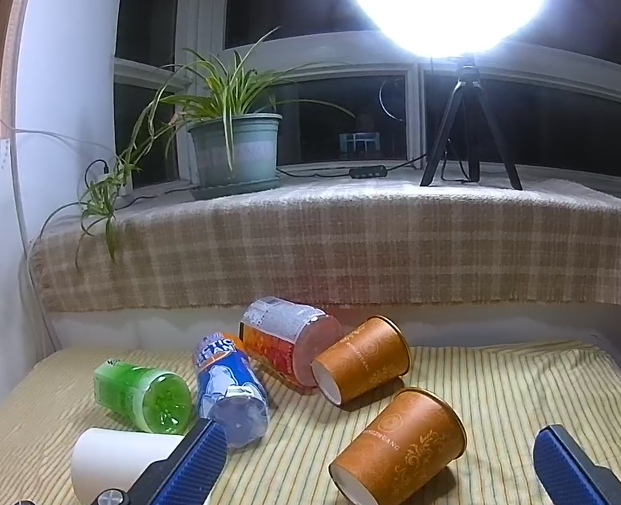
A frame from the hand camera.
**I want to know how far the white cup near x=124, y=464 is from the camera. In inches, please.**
8.1 in

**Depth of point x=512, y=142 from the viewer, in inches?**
41.3 in

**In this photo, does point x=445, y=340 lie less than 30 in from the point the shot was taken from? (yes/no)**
yes

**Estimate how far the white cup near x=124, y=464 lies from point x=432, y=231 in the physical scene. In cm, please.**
37.4 cm

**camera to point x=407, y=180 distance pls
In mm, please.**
522 mm

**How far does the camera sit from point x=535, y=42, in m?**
0.934 m

